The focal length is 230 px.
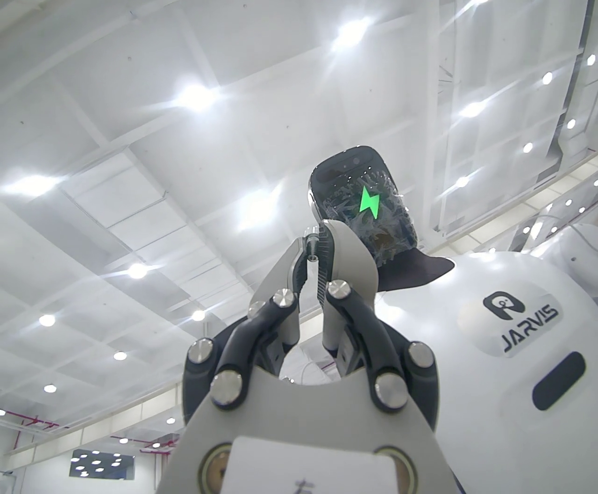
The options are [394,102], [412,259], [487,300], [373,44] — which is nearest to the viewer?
[487,300]

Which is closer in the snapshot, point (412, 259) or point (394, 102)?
point (412, 259)

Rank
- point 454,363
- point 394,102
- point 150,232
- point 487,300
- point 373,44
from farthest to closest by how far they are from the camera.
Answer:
point 150,232, point 394,102, point 373,44, point 487,300, point 454,363

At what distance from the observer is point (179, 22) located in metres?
2.699

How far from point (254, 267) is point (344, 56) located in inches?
158.64

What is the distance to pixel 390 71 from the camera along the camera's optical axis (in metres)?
3.258

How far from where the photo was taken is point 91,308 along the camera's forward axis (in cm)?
424.2

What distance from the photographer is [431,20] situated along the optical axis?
9.217 feet

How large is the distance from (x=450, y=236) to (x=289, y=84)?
187.10 inches

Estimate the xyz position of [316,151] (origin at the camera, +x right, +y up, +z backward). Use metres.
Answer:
(0.202, 1.413, -3.810)

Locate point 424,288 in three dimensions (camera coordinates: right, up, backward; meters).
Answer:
(0.152, -0.070, -0.286)

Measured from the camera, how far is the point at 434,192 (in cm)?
447.0

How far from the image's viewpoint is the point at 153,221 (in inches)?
155.27

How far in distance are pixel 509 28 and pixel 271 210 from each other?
4486mm

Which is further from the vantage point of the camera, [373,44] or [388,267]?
[373,44]

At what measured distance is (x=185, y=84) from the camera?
3.162 metres

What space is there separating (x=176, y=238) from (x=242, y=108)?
2602 millimetres

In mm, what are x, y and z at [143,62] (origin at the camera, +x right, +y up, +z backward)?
(-2318, 2430, -2953)

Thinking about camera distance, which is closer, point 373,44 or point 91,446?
point 373,44

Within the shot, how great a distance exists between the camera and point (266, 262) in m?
4.824

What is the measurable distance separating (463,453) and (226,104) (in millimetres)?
3996

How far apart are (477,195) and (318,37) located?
4.318 m

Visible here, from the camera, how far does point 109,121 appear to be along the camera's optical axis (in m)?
3.289
